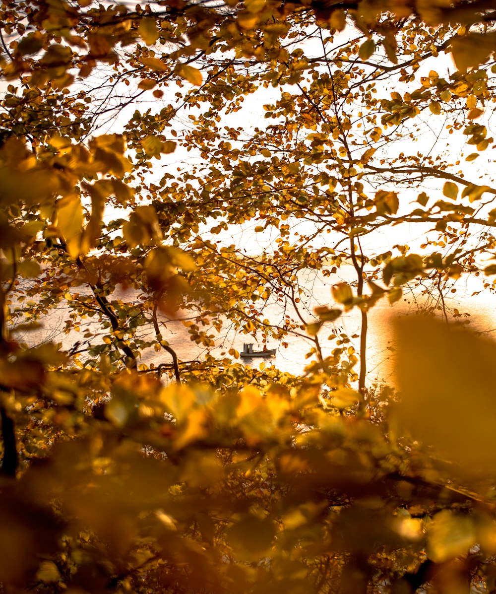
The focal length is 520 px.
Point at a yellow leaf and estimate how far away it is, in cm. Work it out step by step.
Pixel: (71, 225)
Edge pixels: (69, 199), (73, 257)
Span in pixels = √((73 − 69)² + (257 − 199)²) = 58 px
Actual span ≈ 7.0 cm
Depth = focal length × actual span / span in pixels = 520 × 7.0 / 58 = 62.8 cm
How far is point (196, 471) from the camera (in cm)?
60.3
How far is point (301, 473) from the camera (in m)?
0.609
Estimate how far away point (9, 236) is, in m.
0.616
